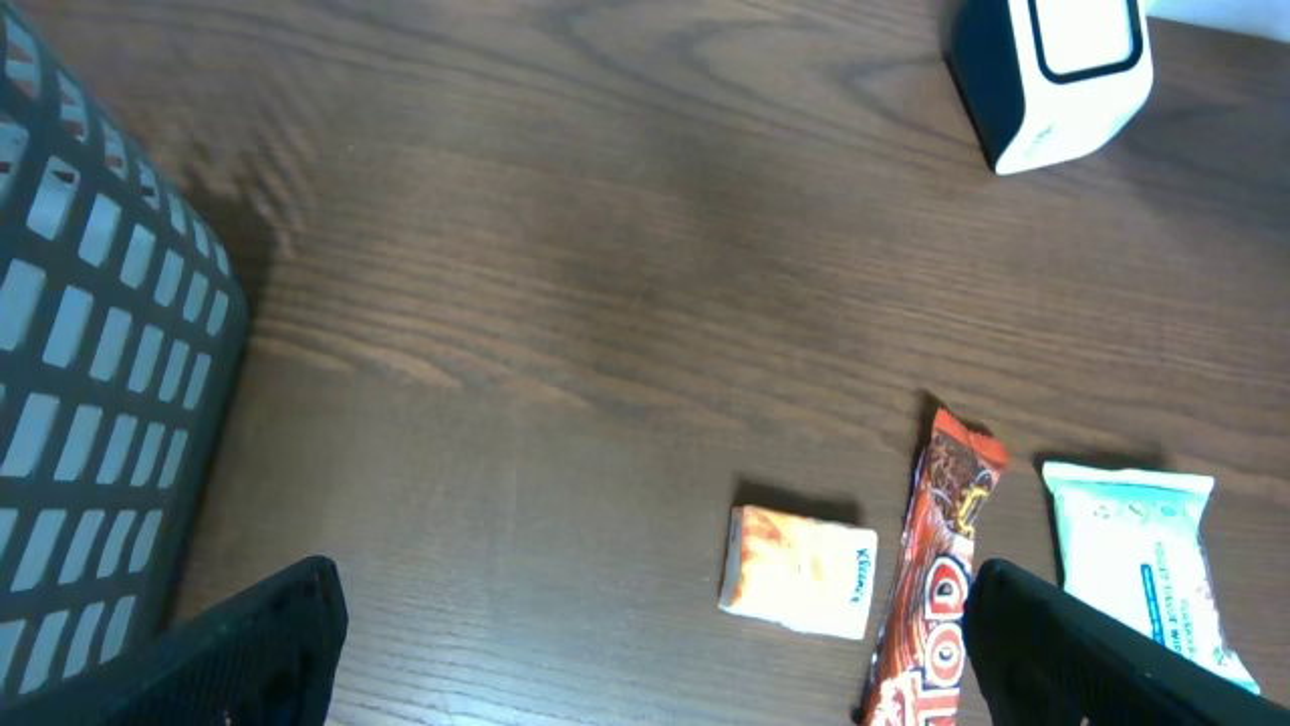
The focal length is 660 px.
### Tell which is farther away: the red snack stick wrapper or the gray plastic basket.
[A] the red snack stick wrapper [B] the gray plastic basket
A

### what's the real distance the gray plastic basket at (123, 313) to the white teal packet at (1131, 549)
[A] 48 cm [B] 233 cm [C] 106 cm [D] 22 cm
A

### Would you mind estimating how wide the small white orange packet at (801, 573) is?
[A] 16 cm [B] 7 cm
B

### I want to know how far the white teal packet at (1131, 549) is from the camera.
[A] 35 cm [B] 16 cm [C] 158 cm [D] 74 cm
A

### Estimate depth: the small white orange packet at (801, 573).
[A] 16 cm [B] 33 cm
B

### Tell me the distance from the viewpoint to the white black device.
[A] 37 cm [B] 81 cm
A

